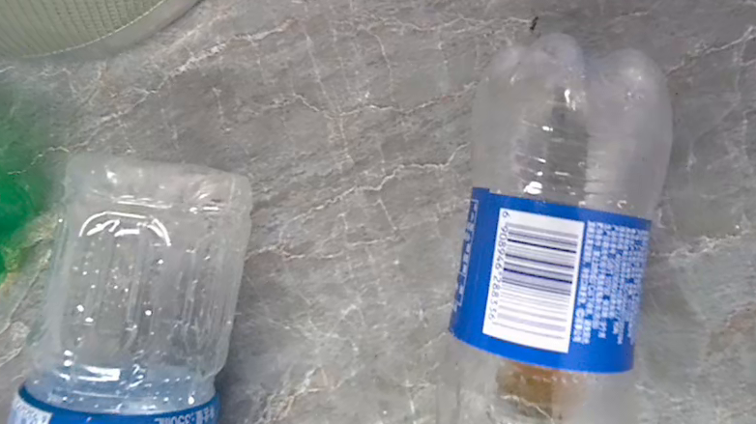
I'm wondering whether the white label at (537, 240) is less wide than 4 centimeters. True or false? True.
